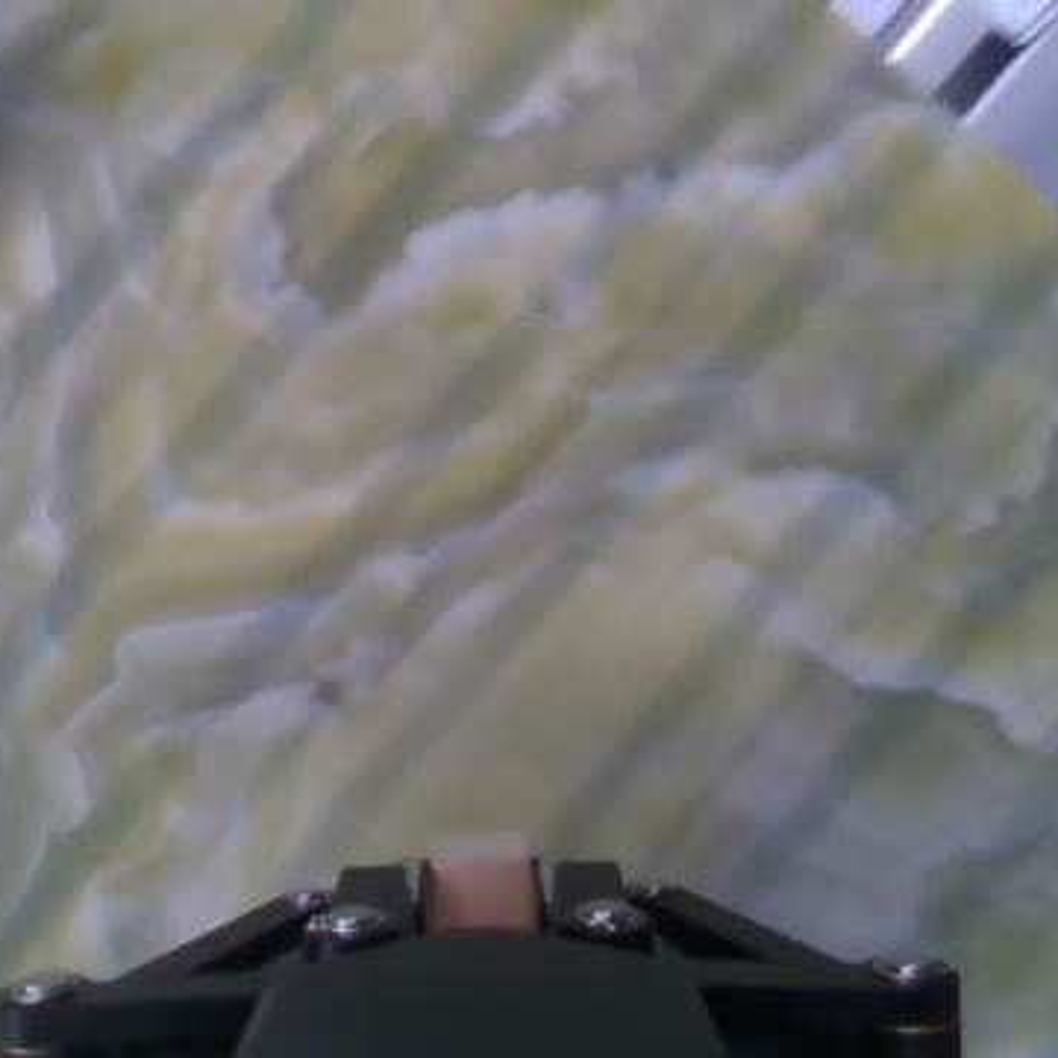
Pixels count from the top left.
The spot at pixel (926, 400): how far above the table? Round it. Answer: Its height is 0 centimeters.
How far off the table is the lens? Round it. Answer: The camera is at 29 centimeters.
